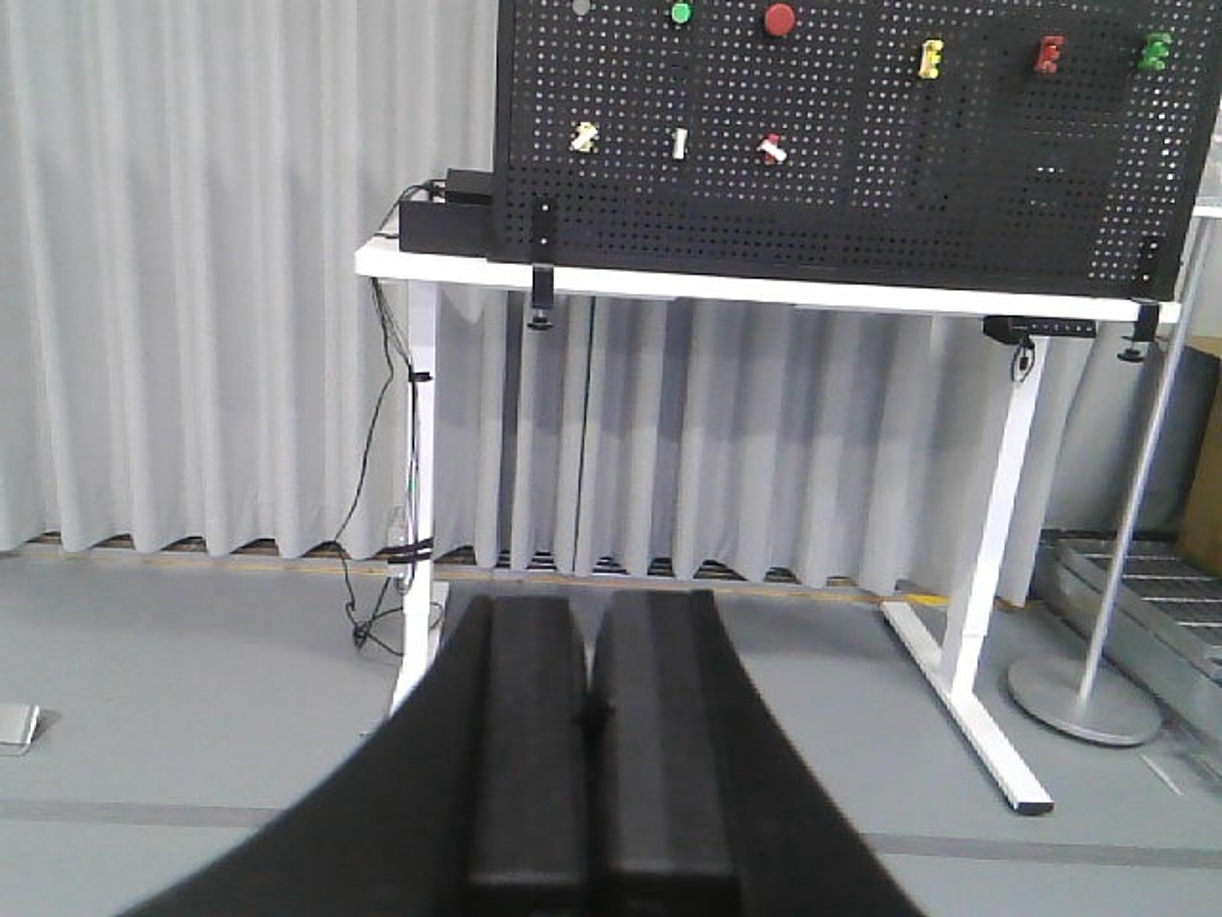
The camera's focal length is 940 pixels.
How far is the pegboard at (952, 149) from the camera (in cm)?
130.5
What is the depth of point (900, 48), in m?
1.257
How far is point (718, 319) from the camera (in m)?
2.042
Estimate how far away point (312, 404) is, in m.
2.100
